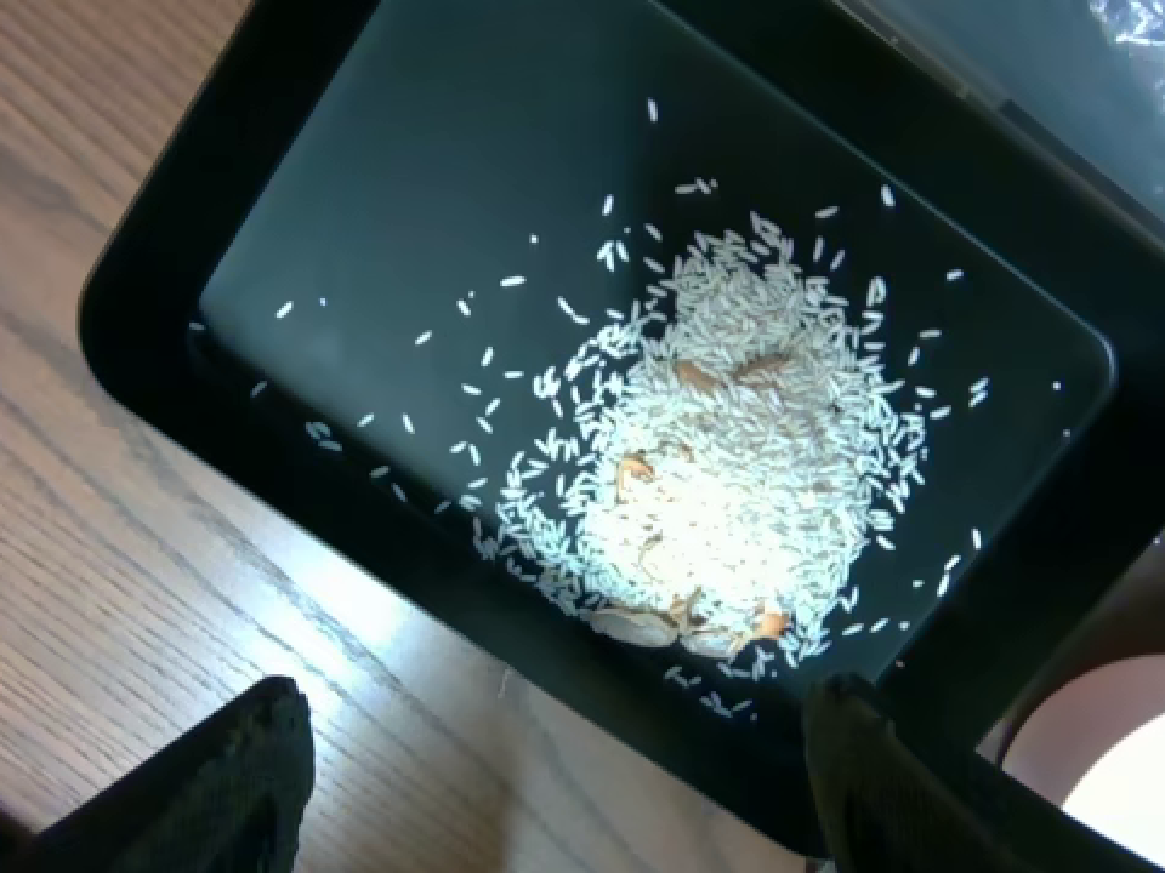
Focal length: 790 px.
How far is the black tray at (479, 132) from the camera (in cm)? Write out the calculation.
Actual size: about 27.4 cm
Edge pixels: (233, 41), (1078, 616)
Apparent size = sqrt((1078 - 233)^2 + (616 - 41)^2) = 1022 px
Distance from the camera = focal length * actual size / apparent size = 790 * 27.4 / 1022 = 21.2 cm
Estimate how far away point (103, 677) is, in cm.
26.7
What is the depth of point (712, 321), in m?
0.239
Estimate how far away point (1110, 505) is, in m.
0.226
